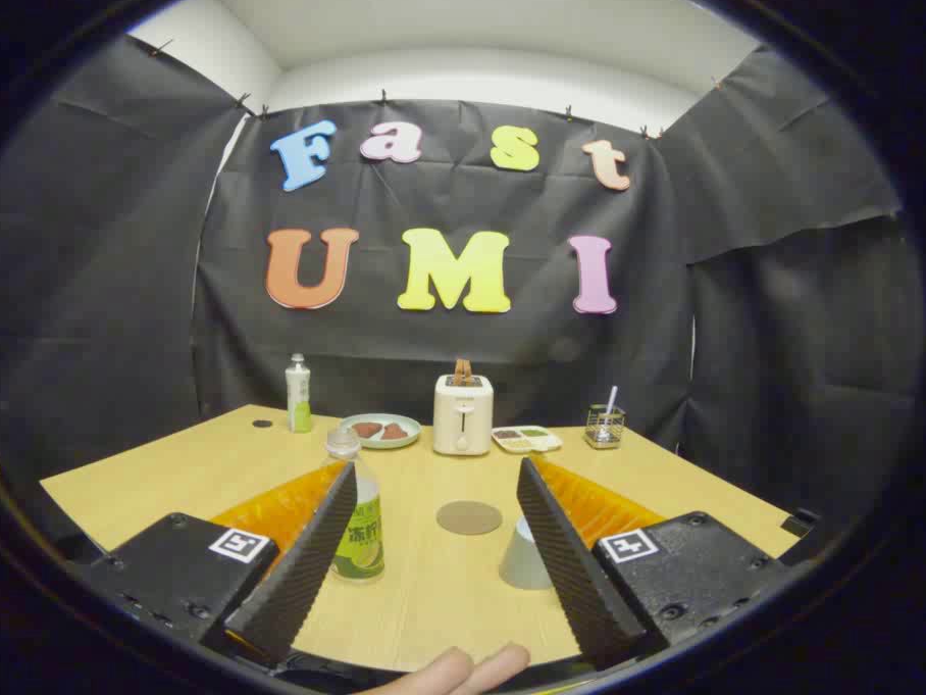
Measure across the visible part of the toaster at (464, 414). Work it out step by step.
Physical size ≈ 11.8 cm
Edge pixels: (434, 413), (492, 416)
Size in the image = √((492 - 434)² + (416 - 413)²) = 58 px
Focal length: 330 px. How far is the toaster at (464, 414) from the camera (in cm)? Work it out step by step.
Depth = focal length · physical size / size in the image = 330 · 11.8 / 58 = 67.1 cm
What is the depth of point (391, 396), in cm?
92.1
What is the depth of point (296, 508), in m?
0.10
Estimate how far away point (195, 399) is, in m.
0.83
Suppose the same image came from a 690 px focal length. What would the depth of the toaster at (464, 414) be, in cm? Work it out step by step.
Depth = focal length · physical size / size in the image = 690 · 11.8 / 58 = 140.4 cm
